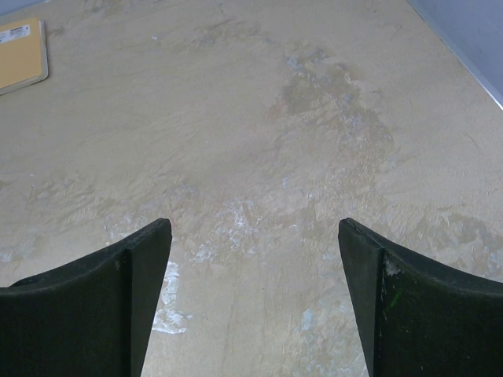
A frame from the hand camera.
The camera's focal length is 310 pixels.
Suppose the camera sits at the origin with axes x right, y down, z forward. Where, in cm, is the tan notebook? Answer: (-28.1, -16.9, 36.9)
Quick one: the small white label relative to the gripper fingertips, in cm, axes x right, y down, z forward? Answer: (-29.5, -21.7, 23.3)
